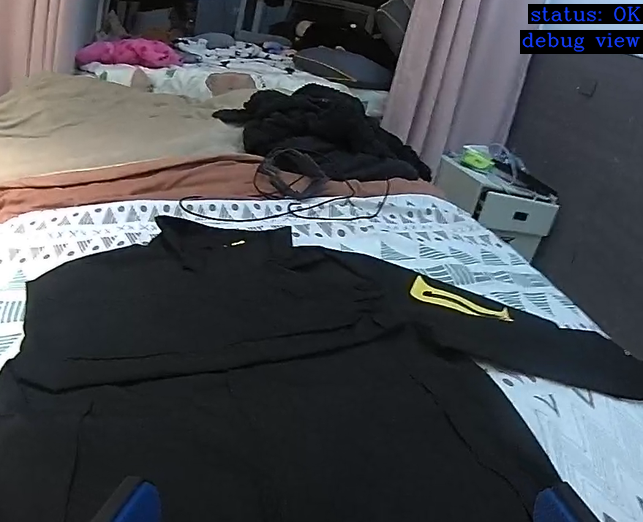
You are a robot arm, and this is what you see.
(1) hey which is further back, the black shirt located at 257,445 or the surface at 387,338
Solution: The surface at 387,338.
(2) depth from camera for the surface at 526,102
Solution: 202.5 cm.
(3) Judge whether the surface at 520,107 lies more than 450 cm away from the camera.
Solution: Nope.
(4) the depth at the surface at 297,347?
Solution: 54.9 cm.
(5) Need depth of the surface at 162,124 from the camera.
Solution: 126.7 cm.
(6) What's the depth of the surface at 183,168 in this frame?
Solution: 102.8 cm.
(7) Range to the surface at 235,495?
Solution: 33.8 cm.
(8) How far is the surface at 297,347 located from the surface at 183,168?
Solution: 65.3 cm.
